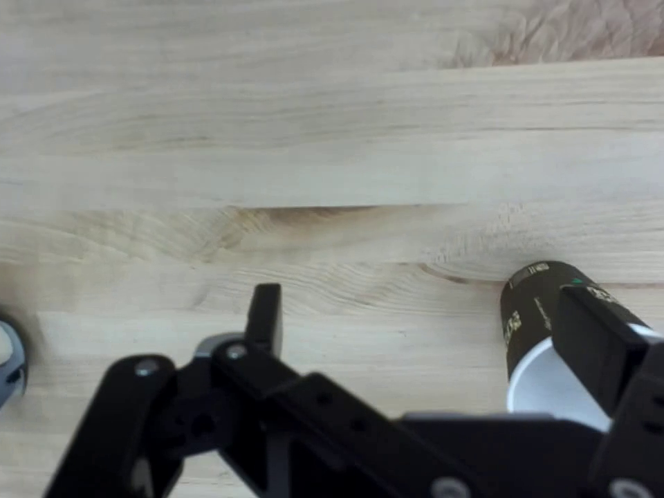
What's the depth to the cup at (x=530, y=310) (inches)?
10.8 inches

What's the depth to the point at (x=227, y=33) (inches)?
12.4 inches

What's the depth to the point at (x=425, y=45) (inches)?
12.0 inches

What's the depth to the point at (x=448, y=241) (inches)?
13.7 inches

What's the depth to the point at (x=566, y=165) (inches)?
12.5 inches

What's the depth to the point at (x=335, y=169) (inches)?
13.3 inches

